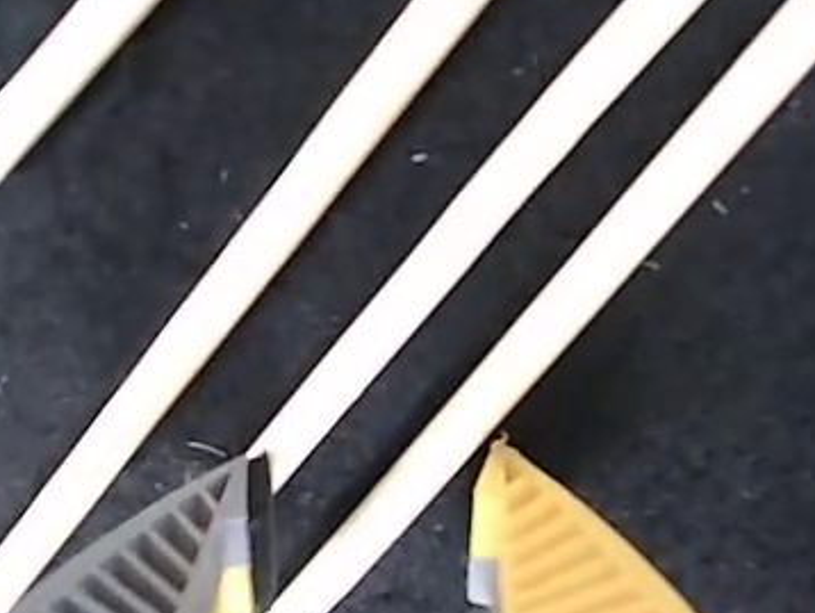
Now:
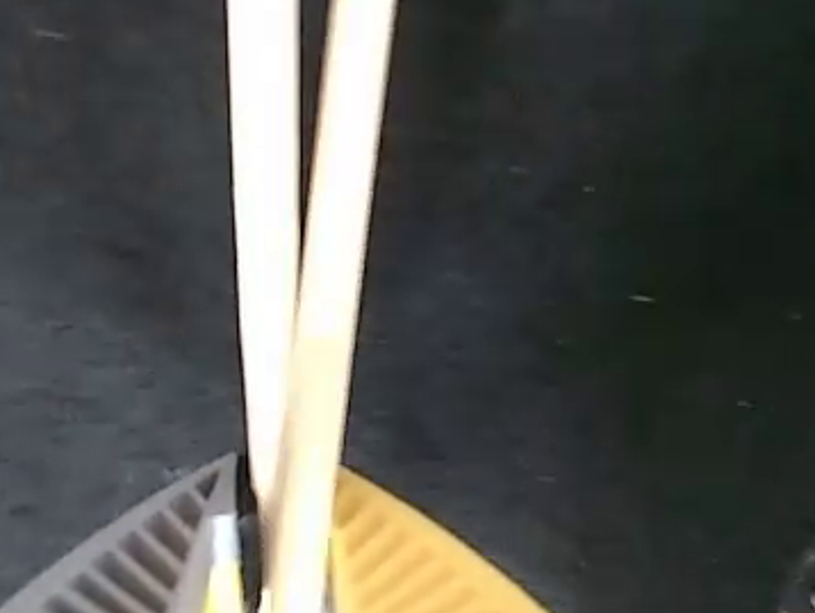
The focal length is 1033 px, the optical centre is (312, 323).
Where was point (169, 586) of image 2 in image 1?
on the gripper
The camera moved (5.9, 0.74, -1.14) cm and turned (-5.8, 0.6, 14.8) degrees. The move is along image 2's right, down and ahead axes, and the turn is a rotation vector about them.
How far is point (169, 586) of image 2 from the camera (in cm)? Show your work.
Same point in image 1: it moves with the camera, so can't triangulate
Depth by eye: about 10.0 cm
